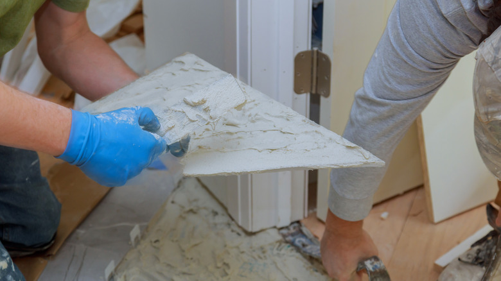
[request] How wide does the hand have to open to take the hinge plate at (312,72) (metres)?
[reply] 0.076
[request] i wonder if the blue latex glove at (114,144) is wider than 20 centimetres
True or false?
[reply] false
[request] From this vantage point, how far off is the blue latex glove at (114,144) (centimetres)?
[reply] 108.7
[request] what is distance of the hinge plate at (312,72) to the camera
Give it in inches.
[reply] 57.0
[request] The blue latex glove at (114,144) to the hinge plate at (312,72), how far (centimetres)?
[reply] 52.2
